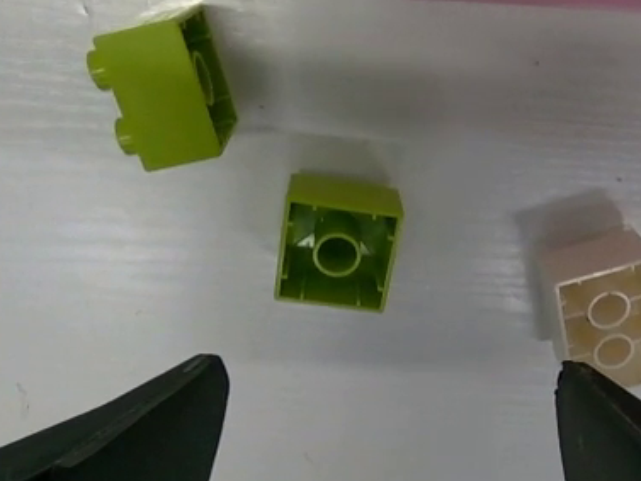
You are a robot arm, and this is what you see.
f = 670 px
> Which side, right or left, should the arm veer to avoid clipping the yellow-green lego at (162, 72)?
Right
> To get the yellow-green lego at (162, 72) out of the picture by the shortest sideways route, do I slide it left or right?
Left
